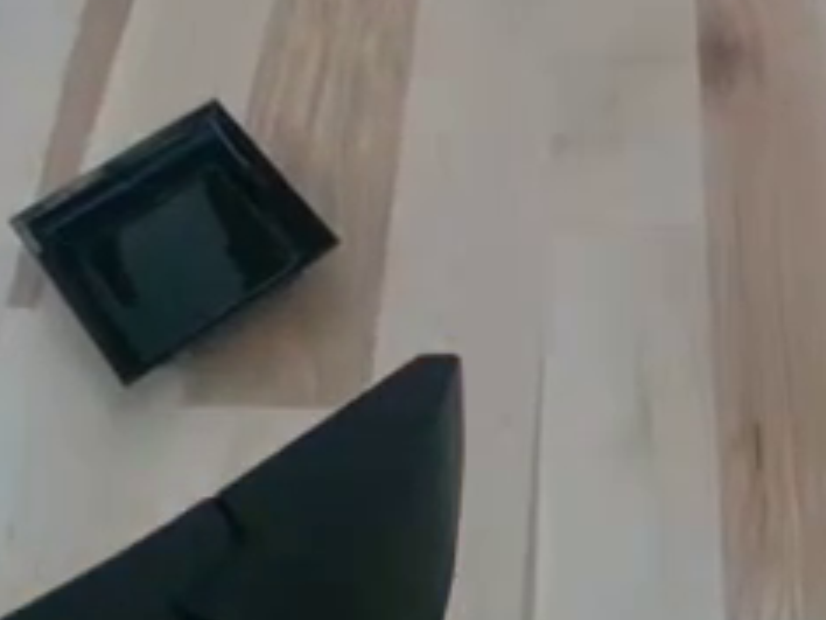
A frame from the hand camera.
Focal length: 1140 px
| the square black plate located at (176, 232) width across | 62 millimetres |
